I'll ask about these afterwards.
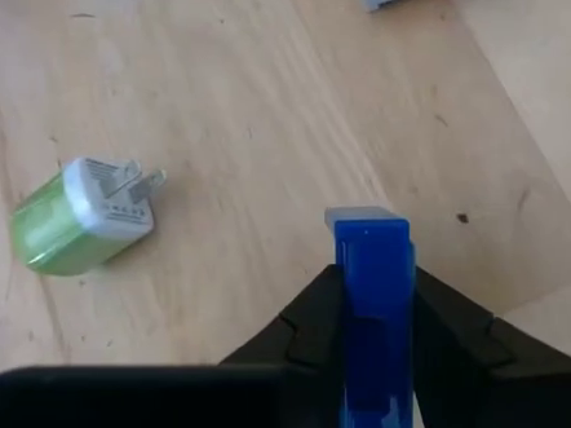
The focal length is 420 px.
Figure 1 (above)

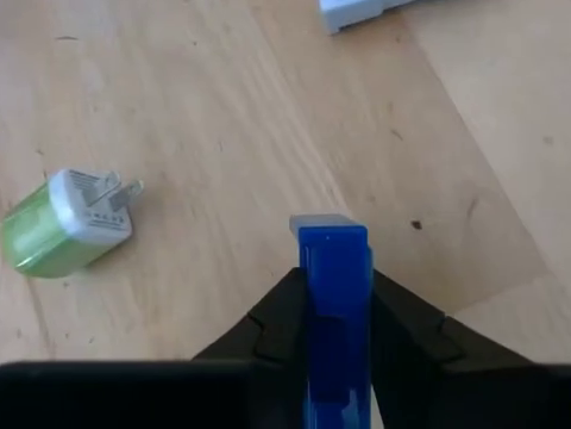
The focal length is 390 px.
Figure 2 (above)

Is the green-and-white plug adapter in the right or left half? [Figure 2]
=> left
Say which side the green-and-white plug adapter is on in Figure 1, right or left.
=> left
